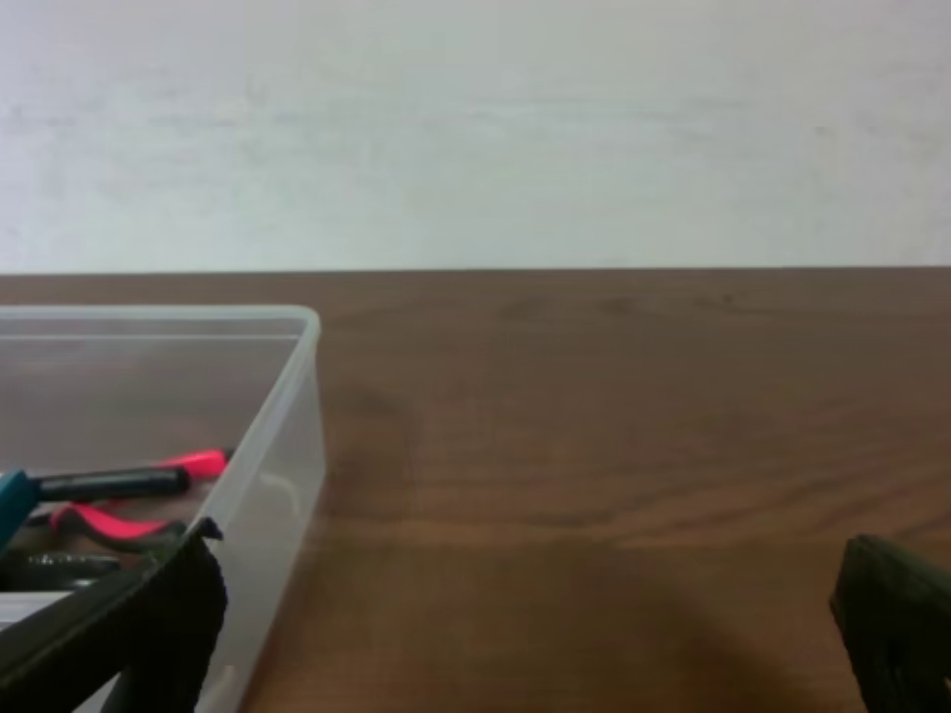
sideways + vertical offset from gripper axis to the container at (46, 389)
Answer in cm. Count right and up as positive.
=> (-25.4, -8.6)
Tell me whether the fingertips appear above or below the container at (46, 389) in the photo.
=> below
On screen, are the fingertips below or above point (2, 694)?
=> above
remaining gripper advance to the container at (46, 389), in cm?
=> 22.5
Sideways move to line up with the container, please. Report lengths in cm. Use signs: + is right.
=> -25.4
